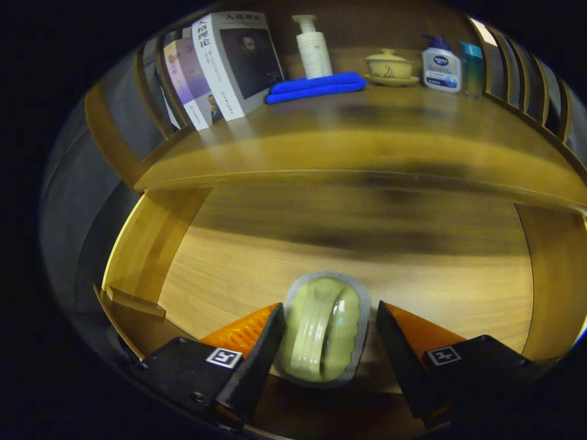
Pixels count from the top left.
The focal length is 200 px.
> Camera-to-spot at pixel (167, 175) range?
18.9 cm
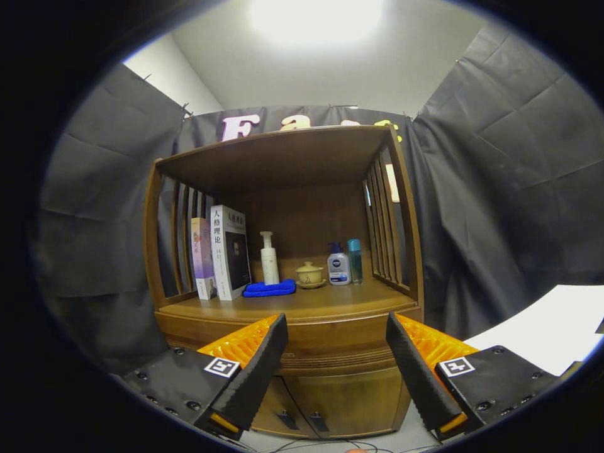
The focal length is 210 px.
> Camera-to-spot at pixel (384, 126) range?
34.9 cm
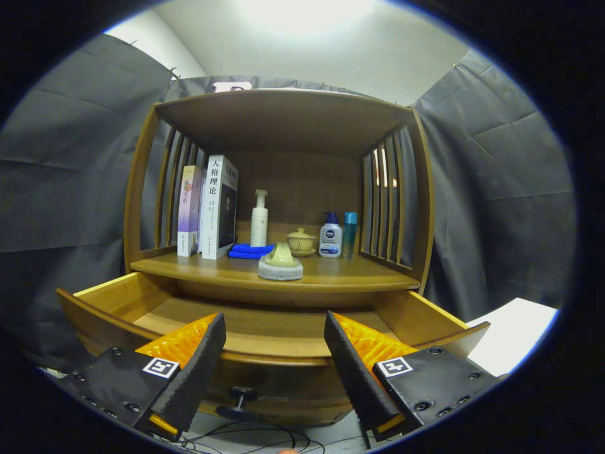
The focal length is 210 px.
> Camera-to-small pale teapot at (281, 260) range?
31.8 cm
